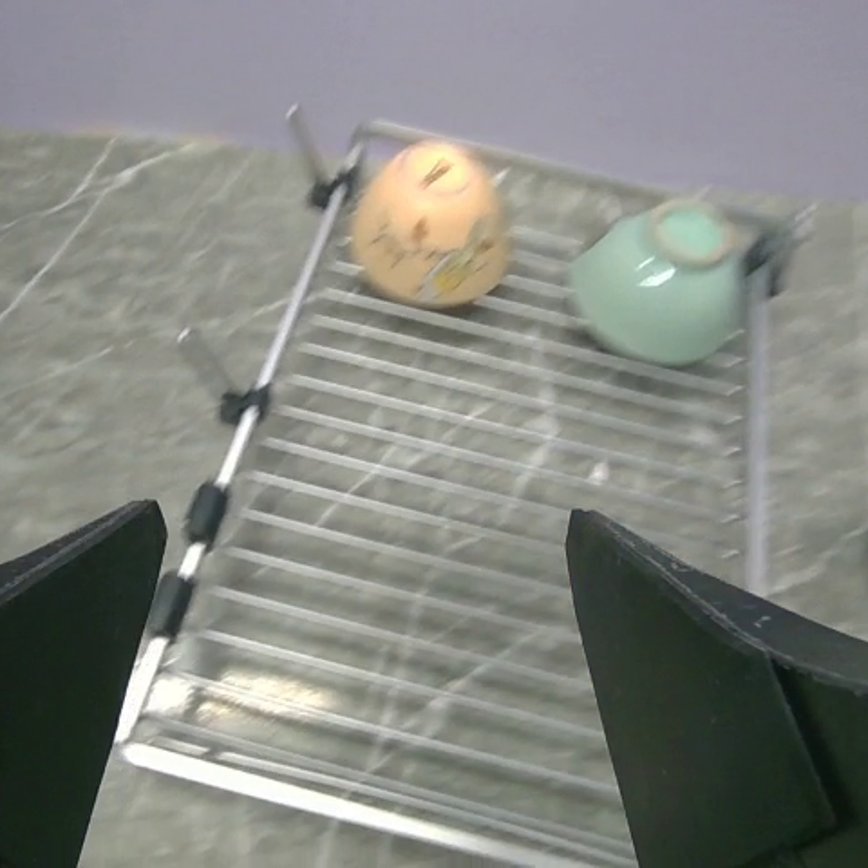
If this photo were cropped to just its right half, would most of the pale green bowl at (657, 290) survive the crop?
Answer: yes
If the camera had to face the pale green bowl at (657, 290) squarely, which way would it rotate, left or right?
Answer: right
